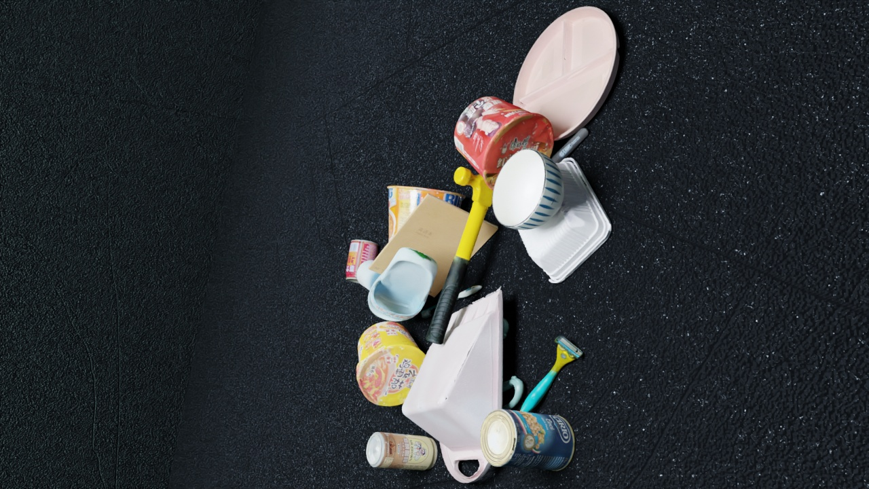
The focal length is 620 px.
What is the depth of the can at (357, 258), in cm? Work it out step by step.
Edges: (356, 239), (356, 282)
Real size ≈ 10.0 cm
Size in pixels = 282 − 239 = 43 px
Depth = focal length × real size ÷ size in pixels = 620 × 10.0 ÷ 43 = 144.2 cm
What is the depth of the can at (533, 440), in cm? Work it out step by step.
Edges: (480, 436), (574, 443)
Real size ≈ 12.9 cm
Size in pixels = √((574 − 480)² + (443 − 436)²) = 94 px
Depth = focal length × real size ÷ size in pixels = 620 × 12.9 ÷ 94 = 85.1 cm
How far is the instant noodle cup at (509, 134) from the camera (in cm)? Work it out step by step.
Edges: (465, 159), (545, 117)
Real size ≈ 14.4 cm
Size in pixels = √((545 − 465)² + (159 − 117)²) = 90 px
Depth = focal length × real size ÷ size in pixels = 620 × 14.4 ÷ 90 = 99.2 cm
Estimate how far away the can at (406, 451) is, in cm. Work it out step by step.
Edges: (365, 448), (437, 455)
Real size ≈ 12.6 cm
Size in pixels = √((437 − 365)² + (455 − 448)²) = 72 px
Depth = focal length × real size ÷ size in pixels = 620 × 12.6 ÷ 72 = 108.5 cm
